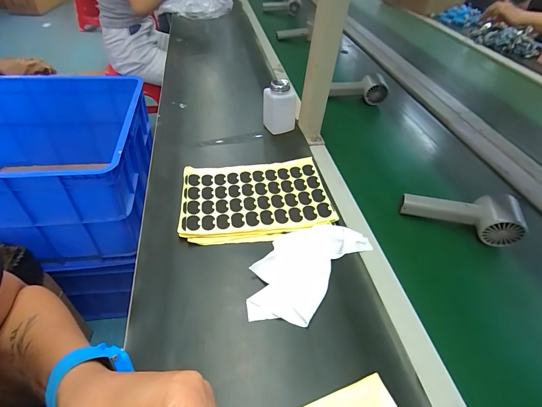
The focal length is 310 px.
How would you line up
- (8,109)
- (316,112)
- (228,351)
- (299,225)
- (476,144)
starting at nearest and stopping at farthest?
(228,351), (299,225), (316,112), (476,144), (8,109)

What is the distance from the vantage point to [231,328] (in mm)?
355

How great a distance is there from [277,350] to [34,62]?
2.740 meters

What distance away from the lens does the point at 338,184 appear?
1.786 feet

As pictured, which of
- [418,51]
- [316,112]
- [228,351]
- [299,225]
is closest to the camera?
[228,351]

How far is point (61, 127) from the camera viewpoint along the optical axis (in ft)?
3.294

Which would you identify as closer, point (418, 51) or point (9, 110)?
point (9, 110)

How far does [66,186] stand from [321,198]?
55.2cm

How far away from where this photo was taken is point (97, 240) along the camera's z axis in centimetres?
78.9

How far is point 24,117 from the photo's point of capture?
0.960 meters

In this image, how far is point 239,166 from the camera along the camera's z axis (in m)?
0.545

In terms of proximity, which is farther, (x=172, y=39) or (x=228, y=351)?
(x=172, y=39)

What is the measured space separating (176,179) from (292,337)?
33.1 cm

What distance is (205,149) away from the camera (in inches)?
23.82

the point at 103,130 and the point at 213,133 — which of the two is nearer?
the point at 213,133

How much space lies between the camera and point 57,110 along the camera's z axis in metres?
0.971

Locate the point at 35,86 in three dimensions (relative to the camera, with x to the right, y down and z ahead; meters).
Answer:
(-0.739, -0.367, 0.919)

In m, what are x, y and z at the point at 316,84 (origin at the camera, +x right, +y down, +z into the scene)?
(0.082, -0.216, 0.563)

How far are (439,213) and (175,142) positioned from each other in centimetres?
48.9

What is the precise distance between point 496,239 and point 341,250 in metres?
0.225

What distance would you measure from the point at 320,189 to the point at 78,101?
35.52 inches

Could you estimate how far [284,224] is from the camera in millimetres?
457

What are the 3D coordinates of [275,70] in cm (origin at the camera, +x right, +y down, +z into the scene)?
(1.2, -38.8, 90.2)
